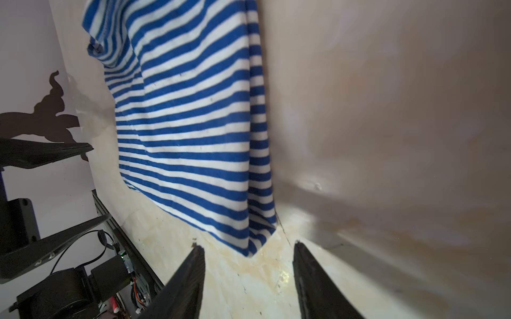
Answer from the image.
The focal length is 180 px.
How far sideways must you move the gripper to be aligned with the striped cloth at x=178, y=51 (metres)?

left by 0.042 m

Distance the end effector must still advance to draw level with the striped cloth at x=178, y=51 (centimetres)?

about 6.4 cm

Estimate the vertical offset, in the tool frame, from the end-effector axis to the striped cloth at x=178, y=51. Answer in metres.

up by 0.090 m

